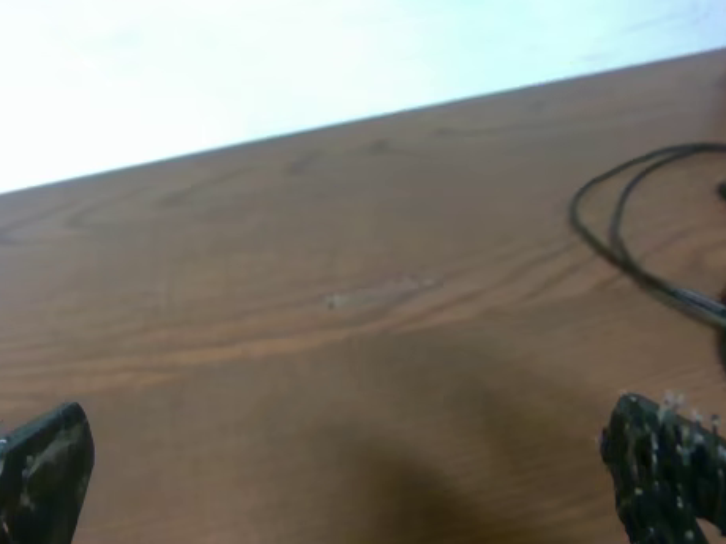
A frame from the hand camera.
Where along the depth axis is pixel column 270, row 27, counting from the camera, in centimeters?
About 53.7cm.

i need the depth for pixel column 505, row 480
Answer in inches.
Around 10.6in.

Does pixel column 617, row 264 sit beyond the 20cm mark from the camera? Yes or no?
yes

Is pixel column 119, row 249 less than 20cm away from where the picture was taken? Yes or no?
no

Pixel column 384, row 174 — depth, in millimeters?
514mm or so.

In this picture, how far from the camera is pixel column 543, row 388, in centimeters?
Looks like 30.7cm.

